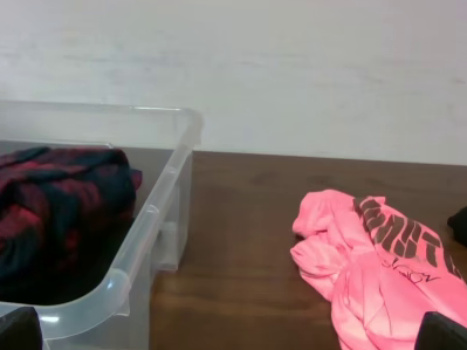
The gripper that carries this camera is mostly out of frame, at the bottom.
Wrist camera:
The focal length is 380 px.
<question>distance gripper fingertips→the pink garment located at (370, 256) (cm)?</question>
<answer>26.7 cm</answer>
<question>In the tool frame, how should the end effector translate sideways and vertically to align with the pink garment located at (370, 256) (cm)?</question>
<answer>right 12.3 cm; down 11.0 cm</answer>
